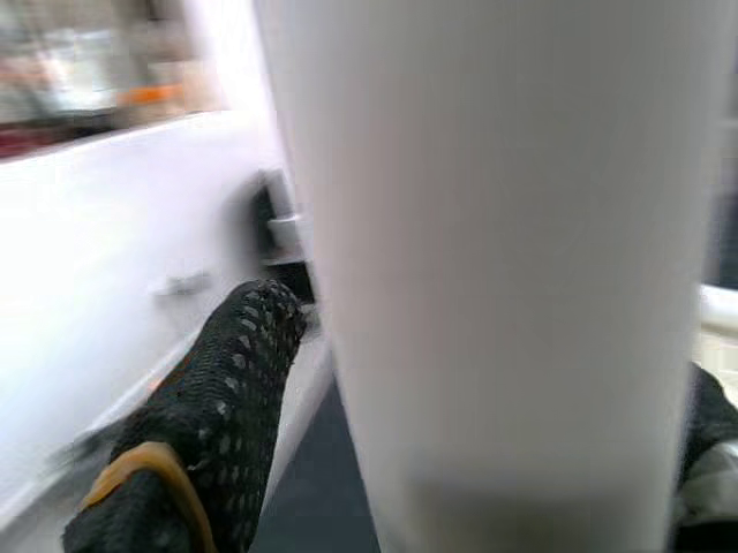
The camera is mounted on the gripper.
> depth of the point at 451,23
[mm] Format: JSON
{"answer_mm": 73}
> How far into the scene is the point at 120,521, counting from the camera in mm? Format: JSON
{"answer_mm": 74}
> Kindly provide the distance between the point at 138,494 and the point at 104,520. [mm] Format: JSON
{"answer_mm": 6}
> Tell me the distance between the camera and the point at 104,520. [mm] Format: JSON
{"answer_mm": 75}
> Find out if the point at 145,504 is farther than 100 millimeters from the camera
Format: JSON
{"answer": false}
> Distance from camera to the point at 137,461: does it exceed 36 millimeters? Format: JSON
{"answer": true}
